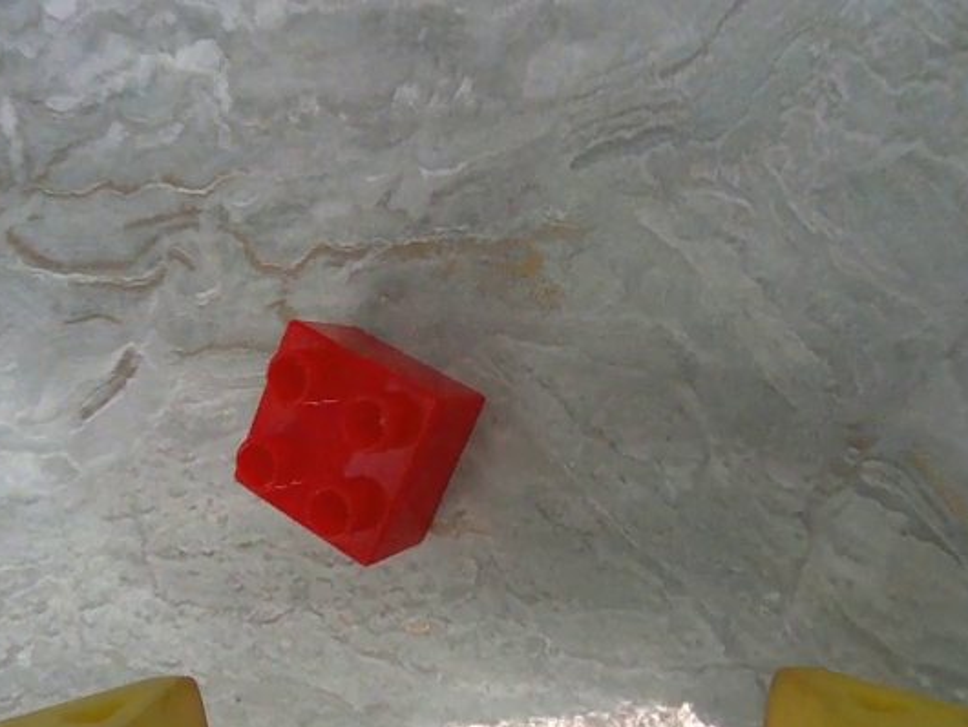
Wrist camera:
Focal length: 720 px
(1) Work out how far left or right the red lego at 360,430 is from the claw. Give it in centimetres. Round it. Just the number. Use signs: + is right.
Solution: -2
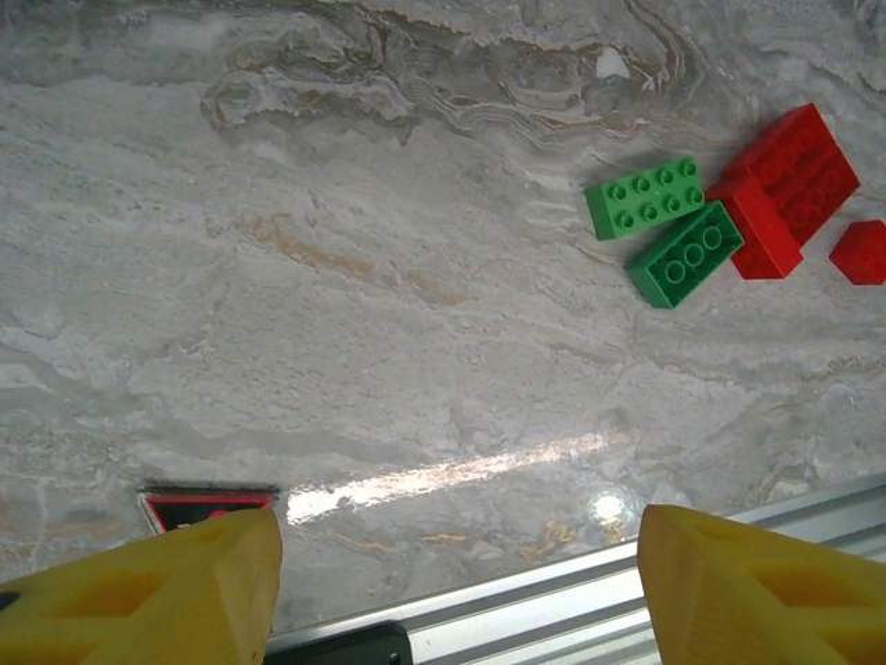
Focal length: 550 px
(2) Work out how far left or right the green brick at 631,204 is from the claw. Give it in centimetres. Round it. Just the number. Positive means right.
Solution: +10
